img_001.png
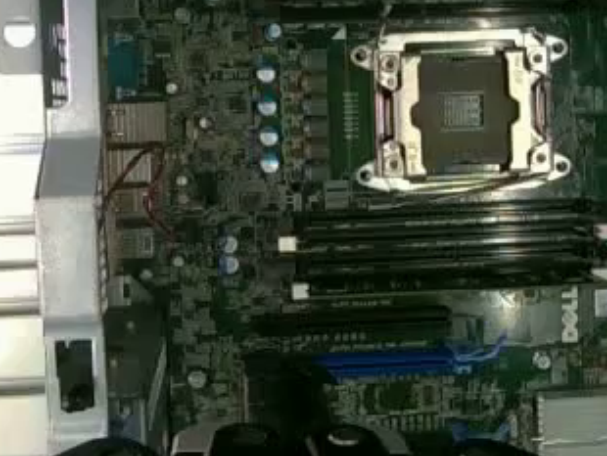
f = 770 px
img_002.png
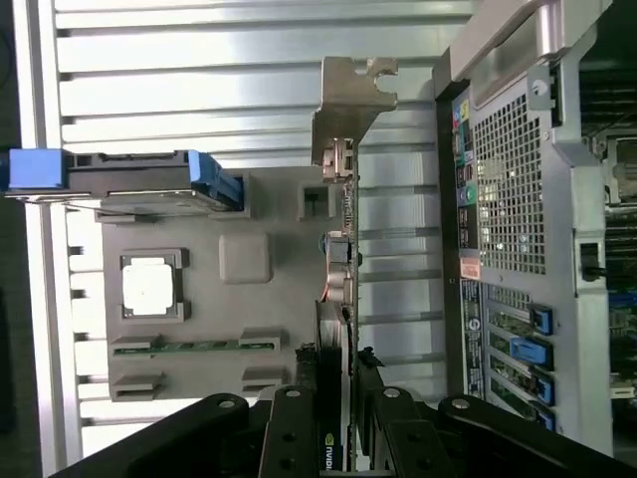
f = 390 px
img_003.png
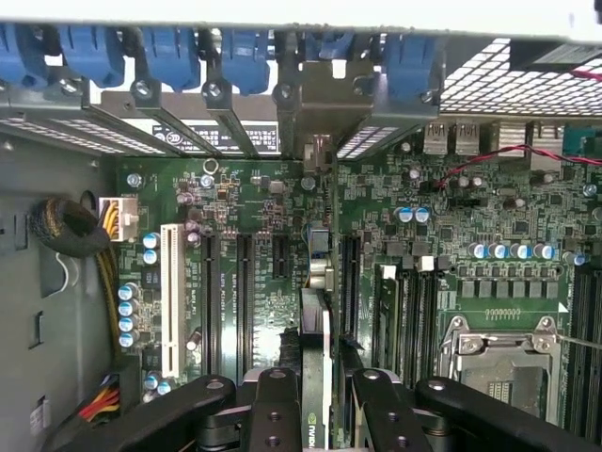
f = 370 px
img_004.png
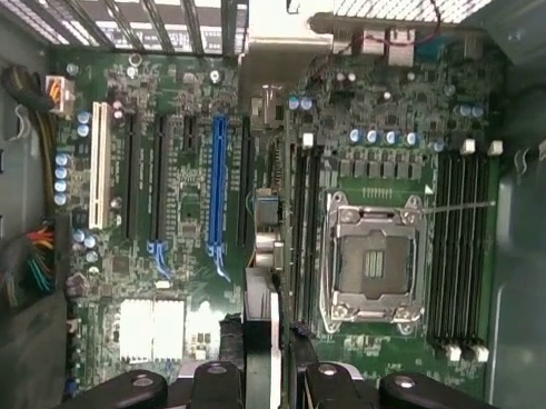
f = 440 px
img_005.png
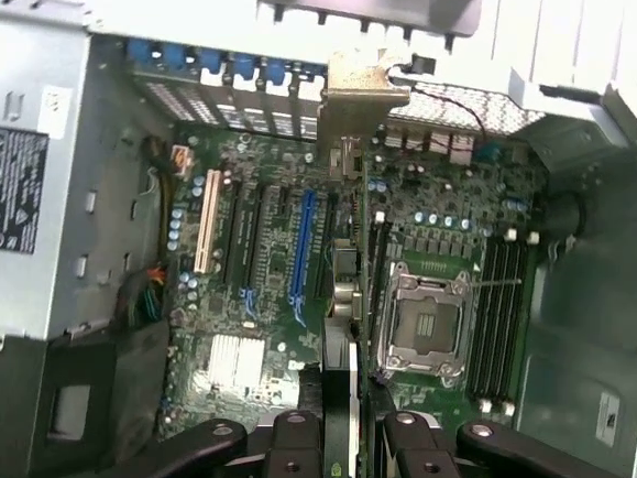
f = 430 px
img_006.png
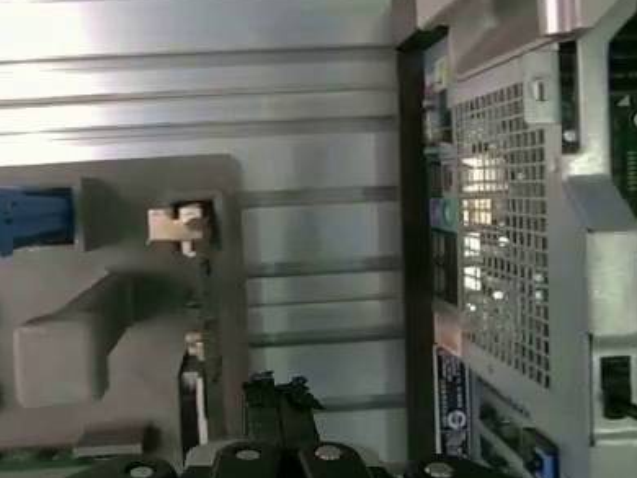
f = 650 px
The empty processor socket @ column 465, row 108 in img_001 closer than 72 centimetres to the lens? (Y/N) Y
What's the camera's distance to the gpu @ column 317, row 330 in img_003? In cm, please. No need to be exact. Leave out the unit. 14
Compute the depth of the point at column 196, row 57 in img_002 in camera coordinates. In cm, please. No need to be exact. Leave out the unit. 36
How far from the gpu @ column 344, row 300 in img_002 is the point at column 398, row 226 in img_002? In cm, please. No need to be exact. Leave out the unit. 23
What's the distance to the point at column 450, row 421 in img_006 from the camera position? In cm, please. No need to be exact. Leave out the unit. 37
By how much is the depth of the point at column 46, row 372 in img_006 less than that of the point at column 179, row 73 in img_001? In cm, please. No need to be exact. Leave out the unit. 14
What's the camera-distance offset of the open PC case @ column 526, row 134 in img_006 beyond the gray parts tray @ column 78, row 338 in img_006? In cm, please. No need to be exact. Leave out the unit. 4
